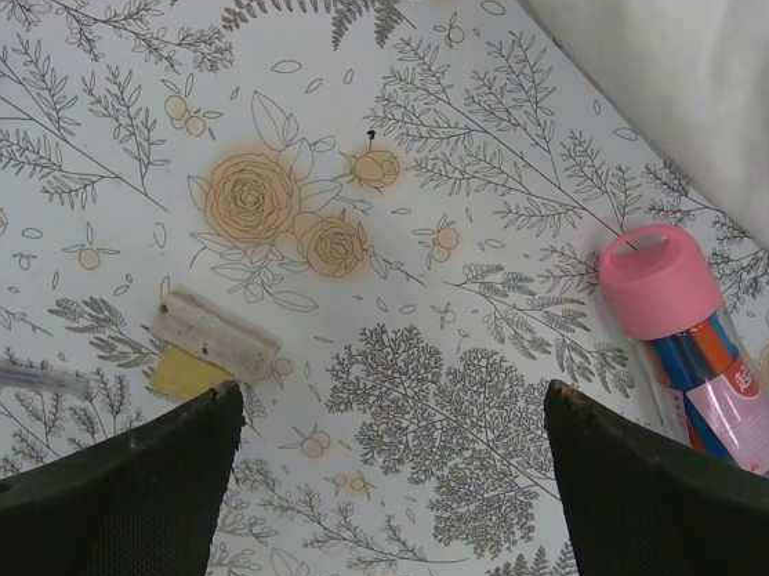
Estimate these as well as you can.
<question>From the image, estimate how long the tan block really is.
A: 6 cm
B: 10 cm</question>
<answer>A</answer>
<question>Can the hand, opened 5 cm, get around the tan block?
A: Yes
B: No</question>
<answer>A</answer>
